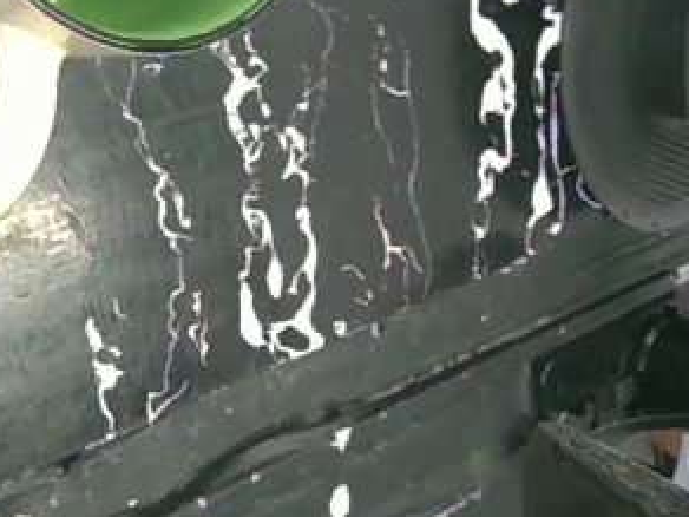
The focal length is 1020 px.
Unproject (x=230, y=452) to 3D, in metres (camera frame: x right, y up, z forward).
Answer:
(-0.045, -0.076, 0.392)

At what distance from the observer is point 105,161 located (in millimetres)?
334

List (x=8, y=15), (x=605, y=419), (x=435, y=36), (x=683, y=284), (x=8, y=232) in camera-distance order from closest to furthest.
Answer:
(x=8, y=15), (x=8, y=232), (x=435, y=36), (x=605, y=419), (x=683, y=284)

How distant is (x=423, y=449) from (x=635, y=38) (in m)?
0.228

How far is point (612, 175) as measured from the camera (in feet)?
1.735

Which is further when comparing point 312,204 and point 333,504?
point 333,504

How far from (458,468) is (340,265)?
5.27 inches

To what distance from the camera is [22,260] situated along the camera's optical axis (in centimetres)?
31.8

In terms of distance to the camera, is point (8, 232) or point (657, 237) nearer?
point (8, 232)

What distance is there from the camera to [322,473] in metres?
0.428

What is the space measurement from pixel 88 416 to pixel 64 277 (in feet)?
0.165

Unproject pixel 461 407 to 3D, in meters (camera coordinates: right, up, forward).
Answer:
(0.053, -0.070, 0.483)

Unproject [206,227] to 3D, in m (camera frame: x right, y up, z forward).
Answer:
(-0.050, 0.011, 0.366)

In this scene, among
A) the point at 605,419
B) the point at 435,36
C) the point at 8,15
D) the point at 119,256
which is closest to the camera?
the point at 8,15

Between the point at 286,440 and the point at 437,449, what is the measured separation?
3.70 inches

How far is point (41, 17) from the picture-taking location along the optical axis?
201 mm

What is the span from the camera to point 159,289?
35.6 centimetres

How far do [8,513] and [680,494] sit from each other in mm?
267

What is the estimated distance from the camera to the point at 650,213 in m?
0.556

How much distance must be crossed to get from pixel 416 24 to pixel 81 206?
167mm

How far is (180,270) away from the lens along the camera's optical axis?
1.184 ft

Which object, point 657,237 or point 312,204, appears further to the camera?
point 657,237

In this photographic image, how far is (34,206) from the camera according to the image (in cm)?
31.9
